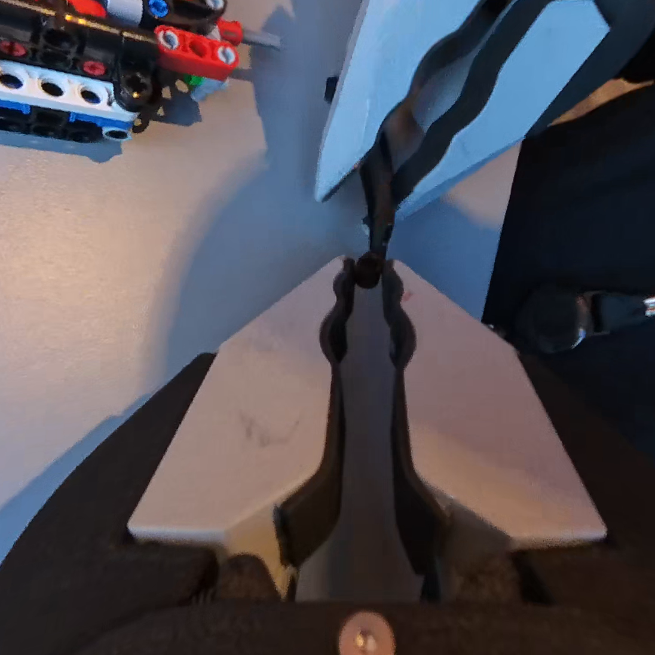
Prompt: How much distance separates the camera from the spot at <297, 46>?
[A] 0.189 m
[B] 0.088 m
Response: A

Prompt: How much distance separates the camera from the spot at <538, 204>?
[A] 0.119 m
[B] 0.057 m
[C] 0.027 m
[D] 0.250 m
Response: D

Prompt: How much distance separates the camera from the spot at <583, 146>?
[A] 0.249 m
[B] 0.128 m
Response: A

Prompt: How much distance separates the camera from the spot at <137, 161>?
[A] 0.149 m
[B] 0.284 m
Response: A

